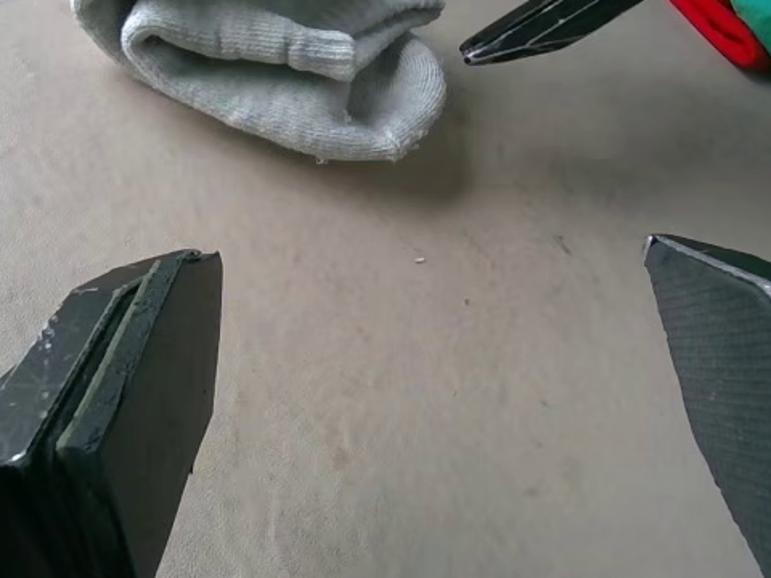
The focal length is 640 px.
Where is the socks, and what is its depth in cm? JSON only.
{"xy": [264, 13], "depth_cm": 19.5}
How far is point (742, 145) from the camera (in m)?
0.31
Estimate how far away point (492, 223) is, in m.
0.22
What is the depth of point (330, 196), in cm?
20.7
